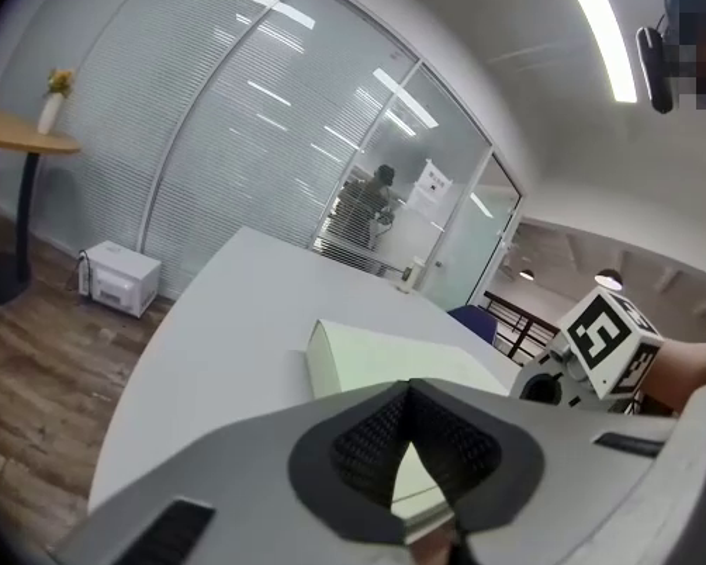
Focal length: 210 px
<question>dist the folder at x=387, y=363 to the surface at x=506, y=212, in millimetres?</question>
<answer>Approx. 2747 mm.</answer>
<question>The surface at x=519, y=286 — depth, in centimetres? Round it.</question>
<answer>Approx. 391 cm.</answer>
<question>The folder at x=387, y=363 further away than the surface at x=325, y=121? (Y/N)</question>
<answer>N.</answer>
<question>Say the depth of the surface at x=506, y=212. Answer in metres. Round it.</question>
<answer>Approx. 2.08 m.</answer>
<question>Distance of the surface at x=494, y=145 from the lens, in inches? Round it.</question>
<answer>Approx. 63 in.</answer>
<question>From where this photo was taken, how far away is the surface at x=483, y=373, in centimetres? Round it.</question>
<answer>Approx. 33 cm.</answer>
